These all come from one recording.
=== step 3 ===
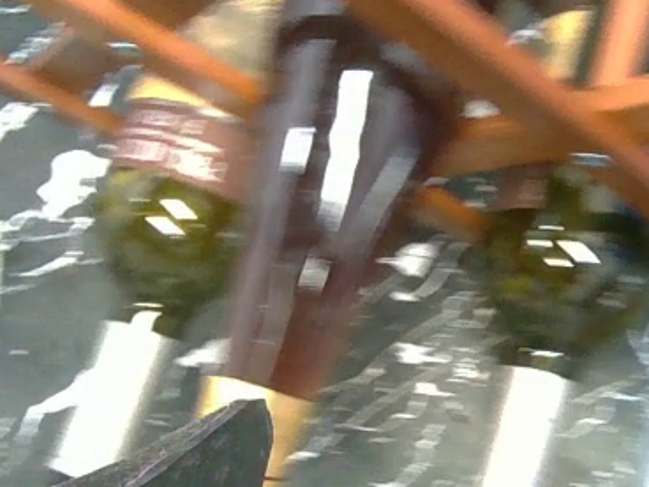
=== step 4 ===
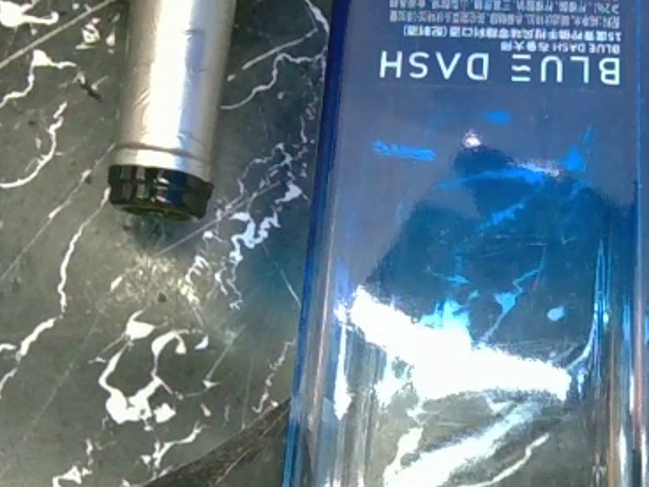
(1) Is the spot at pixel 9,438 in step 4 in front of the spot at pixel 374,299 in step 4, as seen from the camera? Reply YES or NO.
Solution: NO
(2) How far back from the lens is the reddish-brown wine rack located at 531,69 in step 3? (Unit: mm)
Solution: 197 mm
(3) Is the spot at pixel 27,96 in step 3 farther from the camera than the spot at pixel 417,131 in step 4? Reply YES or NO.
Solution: YES
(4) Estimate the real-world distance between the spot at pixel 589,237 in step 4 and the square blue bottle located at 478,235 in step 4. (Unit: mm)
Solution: 18 mm
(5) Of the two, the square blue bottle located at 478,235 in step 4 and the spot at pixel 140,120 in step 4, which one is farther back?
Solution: The spot at pixel 140,120 in step 4
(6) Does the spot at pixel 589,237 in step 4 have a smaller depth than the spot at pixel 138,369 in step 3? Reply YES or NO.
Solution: YES
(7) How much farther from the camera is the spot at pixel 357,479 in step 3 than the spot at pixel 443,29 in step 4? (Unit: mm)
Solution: 219 mm
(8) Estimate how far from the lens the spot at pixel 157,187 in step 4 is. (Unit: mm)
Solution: 234 mm
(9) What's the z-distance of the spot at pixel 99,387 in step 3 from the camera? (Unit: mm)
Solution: 301 mm
